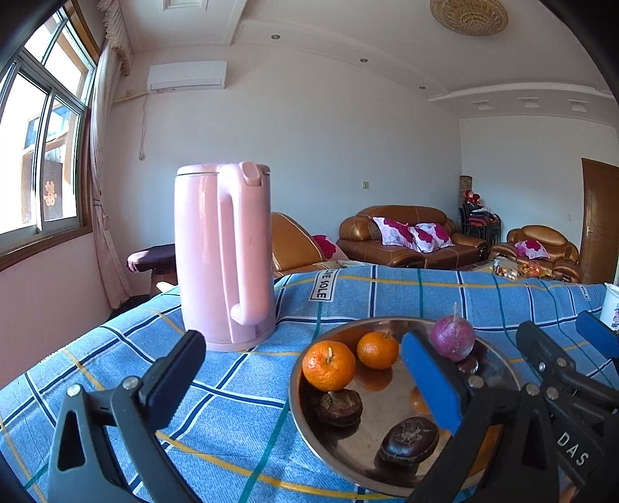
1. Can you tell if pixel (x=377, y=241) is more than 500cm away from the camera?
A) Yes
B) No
B
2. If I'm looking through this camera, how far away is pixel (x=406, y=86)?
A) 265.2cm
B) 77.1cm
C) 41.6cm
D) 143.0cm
A
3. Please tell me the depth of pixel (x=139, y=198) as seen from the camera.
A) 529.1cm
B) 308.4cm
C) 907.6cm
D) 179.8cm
D
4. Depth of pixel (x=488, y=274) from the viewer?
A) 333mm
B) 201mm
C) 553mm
A
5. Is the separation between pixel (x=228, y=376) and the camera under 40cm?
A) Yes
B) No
A
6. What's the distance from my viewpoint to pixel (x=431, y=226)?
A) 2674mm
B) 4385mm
A
